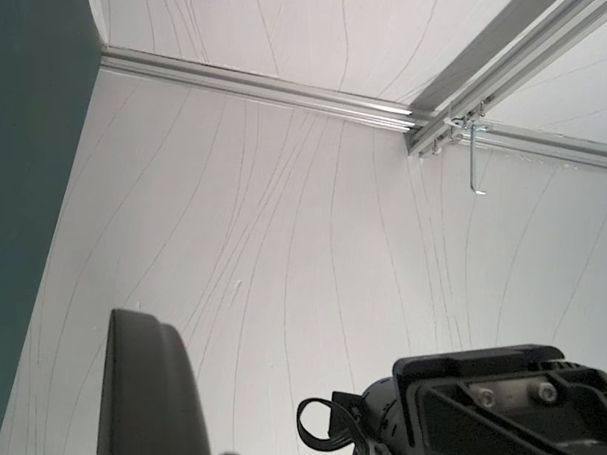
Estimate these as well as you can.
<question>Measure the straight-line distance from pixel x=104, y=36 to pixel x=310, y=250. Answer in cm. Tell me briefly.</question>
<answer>distance from pixel x=104, y=36 to pixel x=310, y=250 is roughly 46.8 cm</answer>
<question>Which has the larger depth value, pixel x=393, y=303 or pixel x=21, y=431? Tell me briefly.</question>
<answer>Between pixel x=393, y=303 and pixel x=21, y=431, the more distant from the lens is pixel x=393, y=303.</answer>
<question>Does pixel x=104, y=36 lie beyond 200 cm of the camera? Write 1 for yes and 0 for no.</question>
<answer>0</answer>
